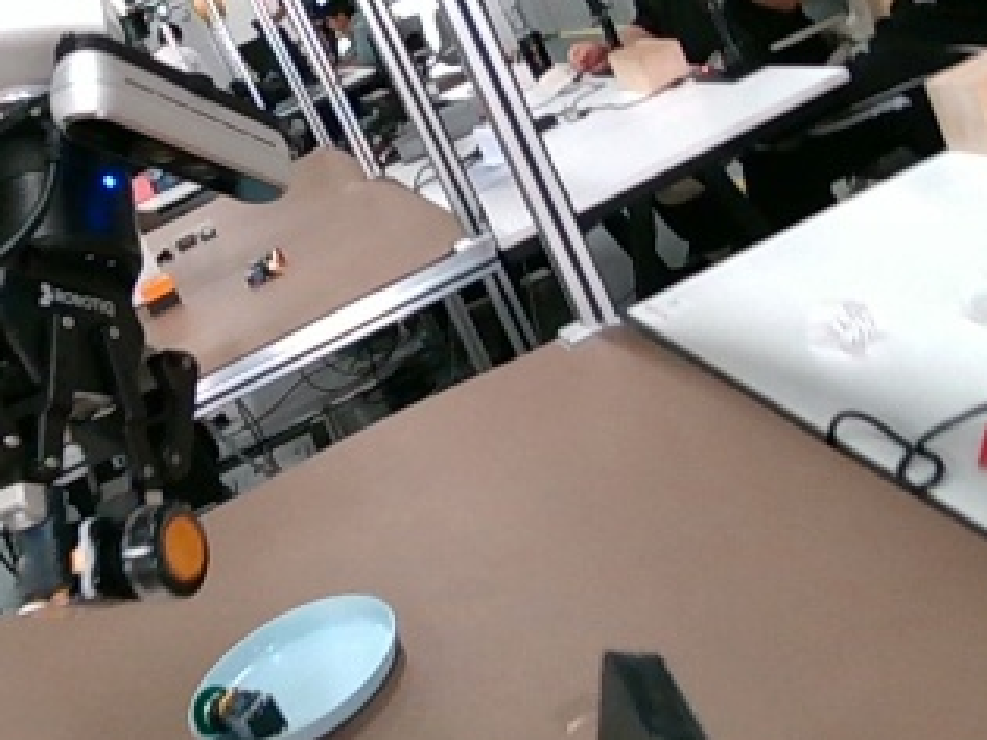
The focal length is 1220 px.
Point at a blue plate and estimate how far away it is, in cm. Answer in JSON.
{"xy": [292, 675], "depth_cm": 98.2}
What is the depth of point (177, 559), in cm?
50.6
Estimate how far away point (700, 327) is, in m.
1.320
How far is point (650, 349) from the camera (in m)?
1.329
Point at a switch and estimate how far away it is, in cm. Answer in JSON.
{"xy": [155, 550], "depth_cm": 49.7}
